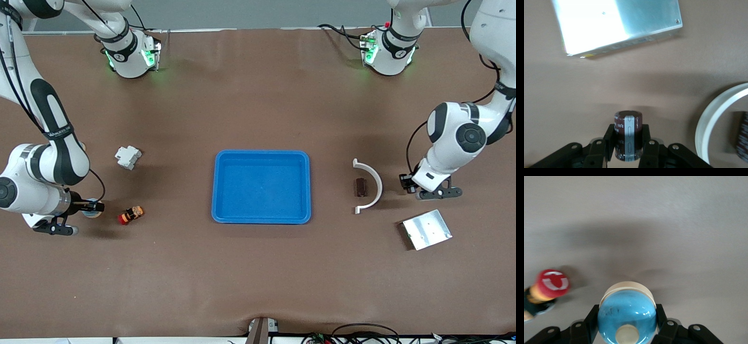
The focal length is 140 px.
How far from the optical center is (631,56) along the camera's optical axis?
0.611 ft

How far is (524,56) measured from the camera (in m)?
0.193

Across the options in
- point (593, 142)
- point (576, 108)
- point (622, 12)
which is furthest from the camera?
point (576, 108)

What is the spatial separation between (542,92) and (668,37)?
7.81 inches

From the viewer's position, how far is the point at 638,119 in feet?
0.450

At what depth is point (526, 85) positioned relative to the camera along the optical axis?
0.199 m

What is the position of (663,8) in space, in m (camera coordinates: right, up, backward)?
(0.027, 0.080, -0.141)

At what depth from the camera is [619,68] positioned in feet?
0.621

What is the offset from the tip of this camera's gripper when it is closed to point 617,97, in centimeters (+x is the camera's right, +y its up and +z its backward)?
(-1.7, 4.5, -3.1)

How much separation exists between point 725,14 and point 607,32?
15.2 centimetres

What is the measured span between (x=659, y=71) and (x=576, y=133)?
156mm

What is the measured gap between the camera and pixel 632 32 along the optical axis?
0.145 meters

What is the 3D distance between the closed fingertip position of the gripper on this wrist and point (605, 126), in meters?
0.052

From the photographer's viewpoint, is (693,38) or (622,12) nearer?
(622,12)

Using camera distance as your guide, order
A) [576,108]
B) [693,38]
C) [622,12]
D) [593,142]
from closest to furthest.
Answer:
[593,142], [622,12], [693,38], [576,108]

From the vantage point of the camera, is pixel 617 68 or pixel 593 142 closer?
pixel 593 142

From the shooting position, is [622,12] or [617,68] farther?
[617,68]

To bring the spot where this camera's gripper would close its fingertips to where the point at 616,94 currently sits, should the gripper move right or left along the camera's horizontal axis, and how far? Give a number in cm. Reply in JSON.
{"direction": "left", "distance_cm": 2.0}

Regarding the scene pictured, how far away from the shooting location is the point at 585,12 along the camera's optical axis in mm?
145

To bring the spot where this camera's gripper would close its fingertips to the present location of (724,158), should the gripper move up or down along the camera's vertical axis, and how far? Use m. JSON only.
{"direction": "down", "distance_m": 0.045}

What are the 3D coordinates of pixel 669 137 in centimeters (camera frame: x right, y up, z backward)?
(4.8, -7.7, -19.9)

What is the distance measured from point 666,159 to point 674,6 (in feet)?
0.478

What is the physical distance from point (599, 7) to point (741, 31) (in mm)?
180

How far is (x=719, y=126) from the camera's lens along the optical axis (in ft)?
0.634

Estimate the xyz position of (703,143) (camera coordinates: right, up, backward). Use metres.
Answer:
(0.085, -0.074, -0.173)

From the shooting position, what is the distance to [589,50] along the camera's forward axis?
151 mm

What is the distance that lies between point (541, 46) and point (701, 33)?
22.0cm
